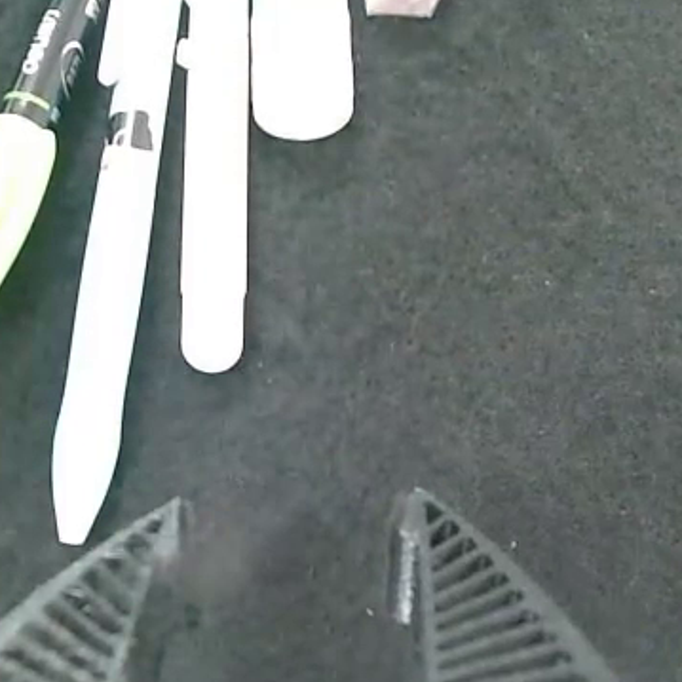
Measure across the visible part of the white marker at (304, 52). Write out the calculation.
True span ≈ 2.0 cm
Edges: (251, 52), (350, 52)
Apparent span = 350 - 251 = 99 px
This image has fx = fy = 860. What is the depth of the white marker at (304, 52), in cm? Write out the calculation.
Depth = focal length * true span / apparent span = 860 * 2.0 / 99 = 17.4 cm
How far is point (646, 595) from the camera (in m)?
0.17
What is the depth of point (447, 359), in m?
0.17
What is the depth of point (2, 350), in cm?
15.9
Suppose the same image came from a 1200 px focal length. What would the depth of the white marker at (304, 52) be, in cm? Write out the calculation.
Depth = focal length * true span / apparent span = 1200 * 2.0 / 99 = 24.2 cm
